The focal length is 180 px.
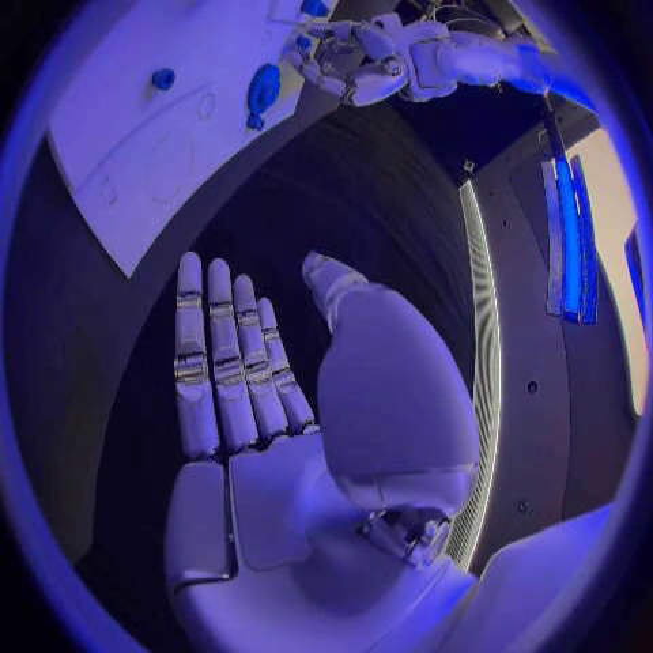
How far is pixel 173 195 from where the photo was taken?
5.60 inches

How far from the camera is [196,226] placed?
232 millimetres

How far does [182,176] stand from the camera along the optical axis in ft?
0.463

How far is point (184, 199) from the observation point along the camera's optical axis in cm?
16.5

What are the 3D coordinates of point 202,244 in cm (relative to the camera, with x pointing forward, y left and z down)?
(25.9, 20.4, -11.1)

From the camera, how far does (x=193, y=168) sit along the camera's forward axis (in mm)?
150

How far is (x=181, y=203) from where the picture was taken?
0.539 ft

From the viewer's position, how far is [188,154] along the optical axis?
0.424 feet

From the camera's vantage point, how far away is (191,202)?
187 millimetres

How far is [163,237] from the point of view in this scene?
170 millimetres
